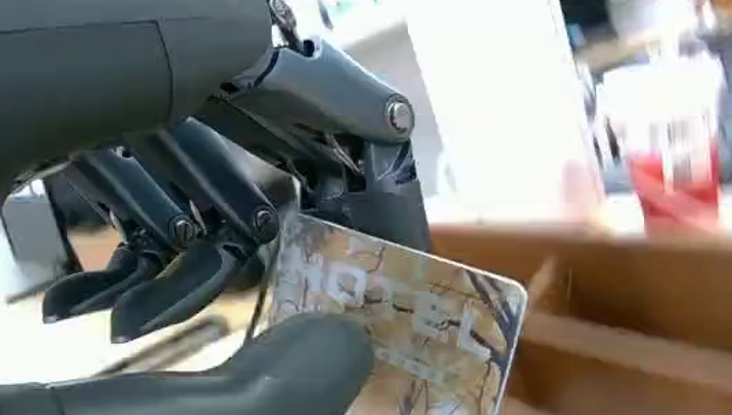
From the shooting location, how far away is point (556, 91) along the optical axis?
56.5 cm

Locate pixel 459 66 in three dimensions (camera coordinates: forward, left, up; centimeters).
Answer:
(49.1, -7.5, 11.2)

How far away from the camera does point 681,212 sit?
0.482 m

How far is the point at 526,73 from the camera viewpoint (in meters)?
0.543

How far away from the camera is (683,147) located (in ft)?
1.539

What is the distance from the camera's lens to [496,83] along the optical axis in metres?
0.519

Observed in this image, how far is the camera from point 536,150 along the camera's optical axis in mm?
543

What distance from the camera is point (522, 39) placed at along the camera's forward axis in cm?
54.3

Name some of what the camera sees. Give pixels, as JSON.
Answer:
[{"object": "card", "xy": [404, 412]}]

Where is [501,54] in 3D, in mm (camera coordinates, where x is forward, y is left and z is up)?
(525, -116, 130)

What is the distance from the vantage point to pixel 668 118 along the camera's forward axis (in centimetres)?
46.2
